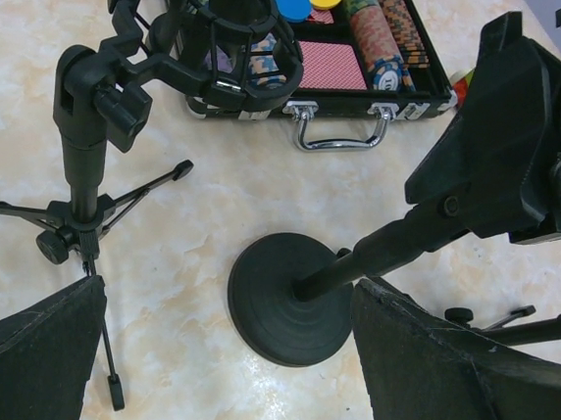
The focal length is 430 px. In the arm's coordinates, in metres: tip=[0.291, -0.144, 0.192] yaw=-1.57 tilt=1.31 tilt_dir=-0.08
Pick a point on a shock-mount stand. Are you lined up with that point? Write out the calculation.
Shock-mount stand: pixel (102, 112)
Spot straight below the gripper: (154, 360)
Offset right in the image ≈ -0.048 m
Offset up in the image ≈ 0.055 m
Image right, in the arm's axes = (cos(yaw), sin(yaw)) = (cos(-1.57), sin(-1.57)) = (0.001, -1.000)
Image up, in the arm's axes = (-sin(yaw), cos(yaw)) = (1.000, 0.001)
Move = offset right × image right + offset up × image up = -0.048 × (0.001, -1.000) + 0.055 × (1.000, 0.001) = (0.055, 0.048) m
Target = tip + move = (0.291, -0.144) + (0.055, 0.048) = (0.346, -0.096) m
Distance to move = √(0.055² + 0.048²) = 0.073 m
Lined up (within 0.02 m)? 0.073 ≥ 0.02, so no
